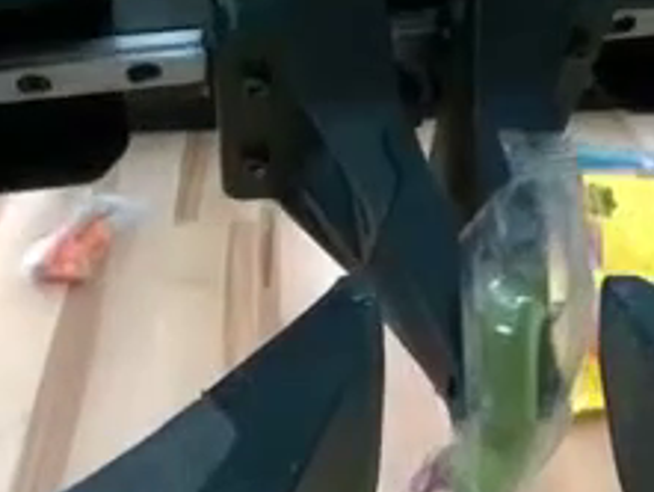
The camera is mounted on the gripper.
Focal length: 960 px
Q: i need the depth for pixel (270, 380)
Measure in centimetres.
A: 8.0 cm.
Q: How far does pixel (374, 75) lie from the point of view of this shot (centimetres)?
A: The camera is 16.4 cm from pixel (374, 75).
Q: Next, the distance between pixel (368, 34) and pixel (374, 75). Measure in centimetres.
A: It comes to 0.7 cm.
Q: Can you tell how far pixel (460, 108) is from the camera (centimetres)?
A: About 17.5 cm from the camera.
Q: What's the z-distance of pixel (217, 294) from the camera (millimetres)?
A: It's about 446 mm away.
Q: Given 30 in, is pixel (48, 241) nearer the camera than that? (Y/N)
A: Y
